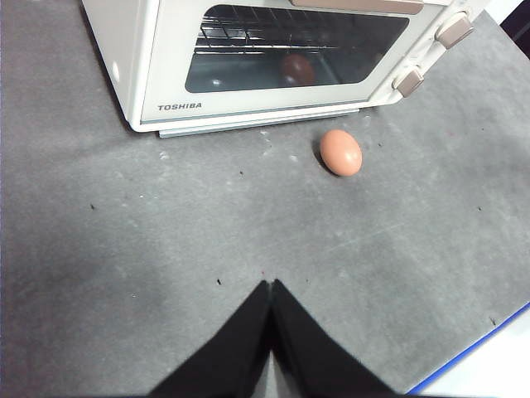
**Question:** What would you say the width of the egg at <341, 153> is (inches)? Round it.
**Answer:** Approx. 2in.

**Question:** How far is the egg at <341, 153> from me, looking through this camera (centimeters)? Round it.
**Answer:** Approx. 43cm.

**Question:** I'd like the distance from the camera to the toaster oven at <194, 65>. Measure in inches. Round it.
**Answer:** Approx. 12in.

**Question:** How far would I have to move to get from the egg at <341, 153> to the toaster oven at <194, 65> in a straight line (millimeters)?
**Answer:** Approx. 201mm.

